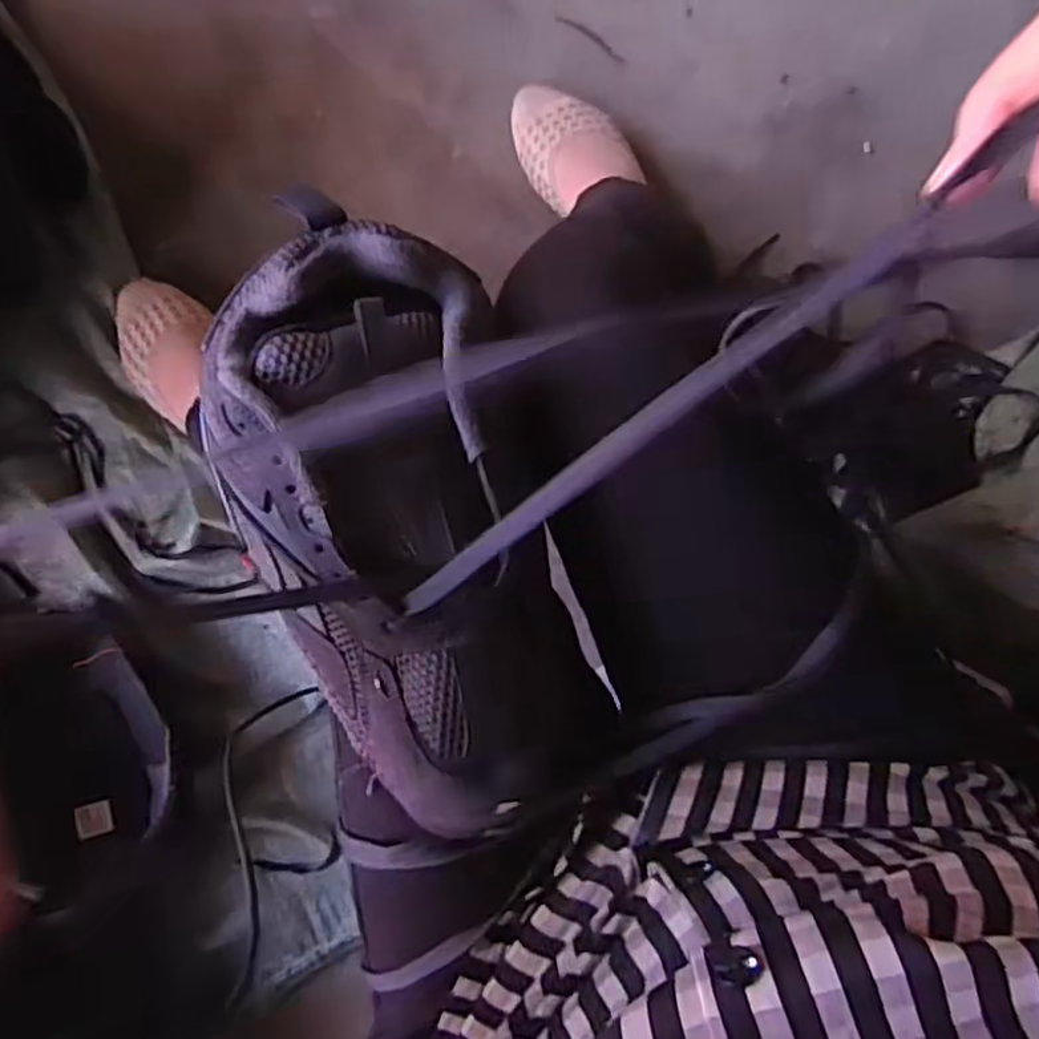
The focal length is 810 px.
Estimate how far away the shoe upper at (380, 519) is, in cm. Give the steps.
Edge pixels: (285, 195), (552, 786)
Actual size ≈ 26.6 cm
Apparent size = √((552 − 285)² + (786 − 195)²) = 649 px
Distance from the camera = focal length × actual size ÷ apparent size = 810 × 26.6 ÷ 649 = 33.2 cm
